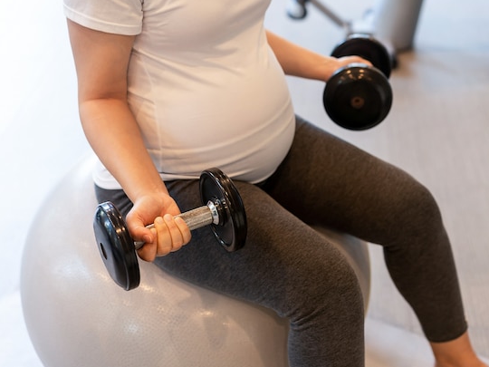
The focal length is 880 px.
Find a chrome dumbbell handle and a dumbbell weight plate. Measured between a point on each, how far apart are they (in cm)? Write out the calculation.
Chrome dumbbell handle: pixel (194, 218), depth: about 143.7 cm
Dumbbell weight plate: pixel (116, 246), depth: about 135.4 cm
Offset across the image: about 11.9 cm
Depth offset = 143.7 - 135.4 = 8.3 cm
Distance = sqrt(offset across the image^2 + depth offset^2) = sqrt(11.9^2 + 8.3^2) = 14.5 cm
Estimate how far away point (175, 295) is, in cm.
165.4
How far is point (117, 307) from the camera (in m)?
1.656
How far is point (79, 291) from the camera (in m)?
1.690
